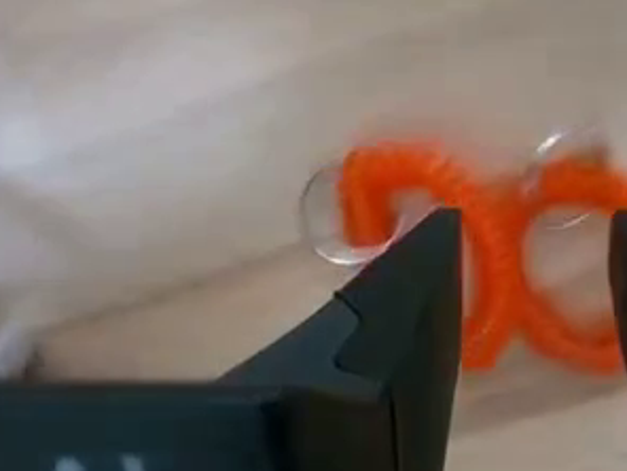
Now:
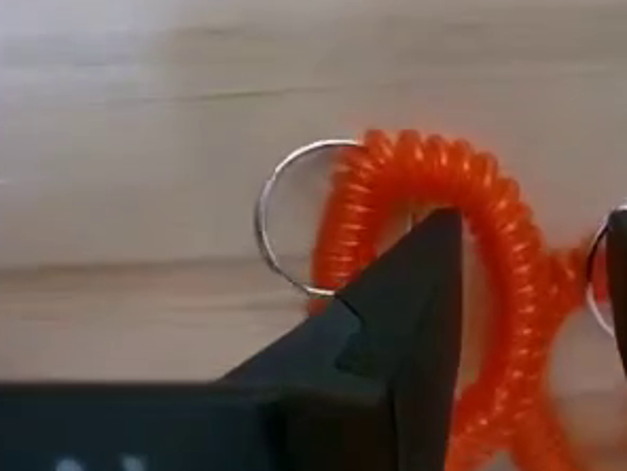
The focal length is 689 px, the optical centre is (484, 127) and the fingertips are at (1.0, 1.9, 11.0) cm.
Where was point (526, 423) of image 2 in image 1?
[523, 311]
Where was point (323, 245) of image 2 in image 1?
[345, 222]
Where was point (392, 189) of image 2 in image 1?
[387, 182]
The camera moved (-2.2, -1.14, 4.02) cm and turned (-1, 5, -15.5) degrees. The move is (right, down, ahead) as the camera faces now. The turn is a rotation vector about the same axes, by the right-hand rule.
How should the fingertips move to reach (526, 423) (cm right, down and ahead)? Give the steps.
Match in image 1: (523, 311)
Lens distortion: small
Corrected for the turn = (523, 311) rotated by (1, -5, 15.5) degrees = (415, 294)
Shift in y = 294 - 423 = -129 px
Pixels from centre = 294 - 127 = 167 px
Depth = (focal length × move down - pixels from centre × move ahead) / shift = (689 × (-1.14) - 167 × 4.02) / (-129) = (-785.46 - 671.34) / (-129) = -1456.8 / (-129) = 11.3 cm
Right of the camera = (x - centre x) × depth / focal length = (526 - 484) × 11.3 / 689 = 0.7 cm
Down from the camera = (y - centre y) × depth / focal length = (423 - 127) × 11.3 / 689 = 4.9 cm
Offset = (right, down, depth) - fingertips = (0.7, 4.9, 11.3) - (1.0, 1.9, 11.0) = (-0.3, 3.0, 0.3) cm
Between the fingers? no
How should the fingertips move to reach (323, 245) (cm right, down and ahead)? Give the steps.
Match in image 1: (345, 222)
Lens distortion: small
Corrected for the turn = (345, 222) rotated by (1, -5, 15.5) degrees = (263, 162)
Shift in y = 162 - 245 = -83 px
Pixels from centre = 162 - 127 = 35 px
Depth = (focal length × move down - pixels from centre × move ahead) / shift = (689 × (-1.14) - 35 × 4.02) / (-83) = (-785.46 - 140.7) / (-83) = -926.16 / (-83) = 11.2 cm
Right of the camera = (x - centre x) × depth / focal length = (323 - 484) × 11.2 / 689 = -2.6 cm
Down from the camera = (y - centre y) × depth / focal length = (245 - 127) × 11.2 / 689 = 1.9 cm
Offset = (right, down, depth) - fingertips = (-2.6, 1.9, 11.2) - (1.0, 1.9, 11.0) = (-3.6, 0.0, 0.2) cm
Between the fingers? maybe
